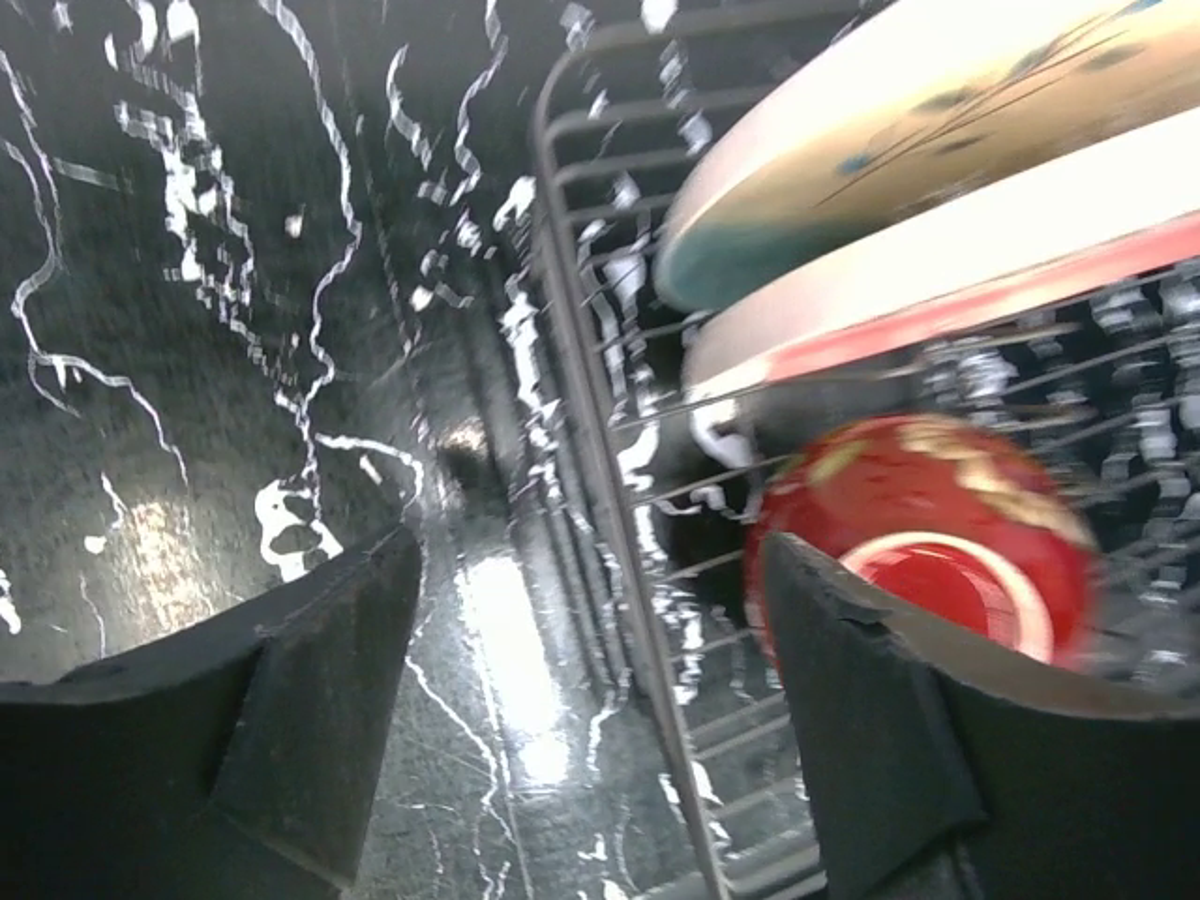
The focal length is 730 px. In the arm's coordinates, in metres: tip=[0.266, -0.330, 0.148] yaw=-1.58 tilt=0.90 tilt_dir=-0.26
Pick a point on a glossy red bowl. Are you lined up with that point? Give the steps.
Glossy red bowl: at (927, 505)
Spot straight below the gripper: (486, 505)
Gap right in the picture ≈ 0.109 m
Gap up in the picture ≈ 0.007 m
Picture right, in the arm's axes = (cos(yaw), sin(yaw)) = (cos(-1.58), sin(-1.58)) = (-0.009, -1.000)
Picture up, in the arm's axes = (-sin(yaw), cos(yaw)) = (1.000, -0.009)
Move = gap right × picture right + gap up × picture up = 0.109 × (-0.009, -1.000) + 0.007 × (1.000, -0.009) = (0.006, -0.109) m
Goal = tip + move = (0.266, -0.330) + (0.006, -0.109) = (0.272, -0.439) m
Distance to move = √(0.006² + (-0.109)²) = 0.109 m
Lined up (within 0.02 m)? 0.109 ≥ 0.02, so no
